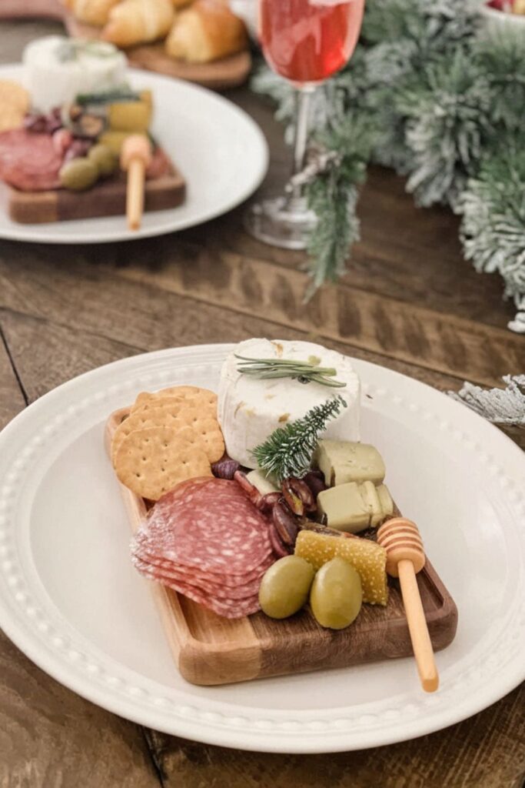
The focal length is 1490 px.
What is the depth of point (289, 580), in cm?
70.5
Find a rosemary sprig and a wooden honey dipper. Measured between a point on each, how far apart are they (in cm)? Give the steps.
Rosemary sprig: pixel (289, 370), depth ~ 79.4 cm
Wooden honey dipper: pixel (407, 570), depth ~ 72.1 cm
Gap in the image plane ~ 11.2 cm
Depth gap = 79.4 - 72.1 = 7.3 cm
Distance = sqrt(gap in the image plane**2 + depth gap**2) = sqrt(11.2**2 + 7.3**2) = 13.4 cm
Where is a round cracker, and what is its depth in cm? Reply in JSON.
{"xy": [157, 462], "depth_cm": 78.1}
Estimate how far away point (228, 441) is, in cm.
79.9
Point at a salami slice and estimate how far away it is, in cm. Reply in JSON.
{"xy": [207, 545], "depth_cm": 73.3}
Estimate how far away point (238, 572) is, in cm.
71.9
